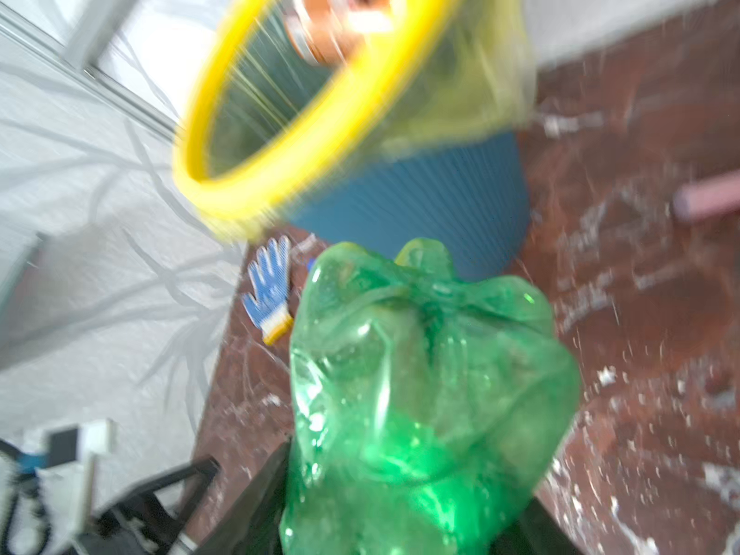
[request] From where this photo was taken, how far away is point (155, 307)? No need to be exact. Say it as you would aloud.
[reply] Sixty-nine centimetres
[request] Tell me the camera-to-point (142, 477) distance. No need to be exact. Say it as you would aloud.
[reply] Sixty-four centimetres
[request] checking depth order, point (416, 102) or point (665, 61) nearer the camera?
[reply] Point (416, 102)
